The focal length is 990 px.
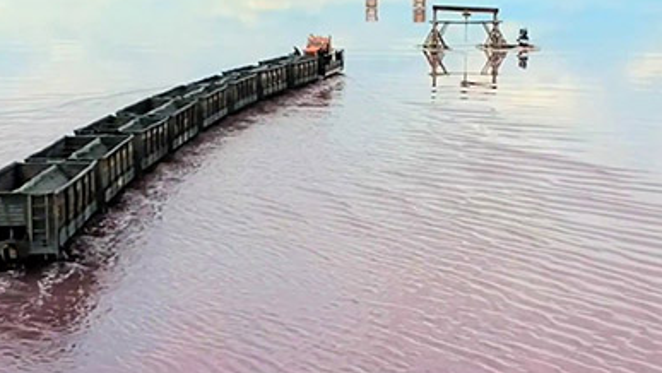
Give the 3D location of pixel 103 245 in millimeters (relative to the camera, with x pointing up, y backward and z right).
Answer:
(-1271, -21763, -4904)

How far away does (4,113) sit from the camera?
39.1 m

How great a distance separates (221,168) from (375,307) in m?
13.7

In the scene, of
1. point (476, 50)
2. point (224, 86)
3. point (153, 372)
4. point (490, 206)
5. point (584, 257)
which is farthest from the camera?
point (476, 50)

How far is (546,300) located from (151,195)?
1268 cm

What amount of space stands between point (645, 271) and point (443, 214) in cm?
583

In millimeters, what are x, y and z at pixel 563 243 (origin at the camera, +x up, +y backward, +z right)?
(-1211, -20690, 4910)

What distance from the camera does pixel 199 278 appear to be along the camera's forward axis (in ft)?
63.7

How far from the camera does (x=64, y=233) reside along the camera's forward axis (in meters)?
21.0

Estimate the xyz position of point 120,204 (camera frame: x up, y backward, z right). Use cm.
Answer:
(-45, -2567, -536)

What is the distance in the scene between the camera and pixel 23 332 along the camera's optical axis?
1684 cm

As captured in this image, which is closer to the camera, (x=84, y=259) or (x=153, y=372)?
(x=153, y=372)

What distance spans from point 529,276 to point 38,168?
1233 cm

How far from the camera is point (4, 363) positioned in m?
15.6

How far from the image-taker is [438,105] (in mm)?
43071

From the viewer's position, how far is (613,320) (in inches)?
648

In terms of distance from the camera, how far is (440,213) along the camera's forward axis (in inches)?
931

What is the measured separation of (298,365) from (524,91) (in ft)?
112

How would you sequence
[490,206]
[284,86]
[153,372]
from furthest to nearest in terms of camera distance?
[284,86] > [490,206] > [153,372]

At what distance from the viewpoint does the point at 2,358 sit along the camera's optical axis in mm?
15763

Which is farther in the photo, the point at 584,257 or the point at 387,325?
the point at 584,257

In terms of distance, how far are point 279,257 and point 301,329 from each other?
4071 millimetres

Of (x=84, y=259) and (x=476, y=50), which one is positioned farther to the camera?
(x=476, y=50)
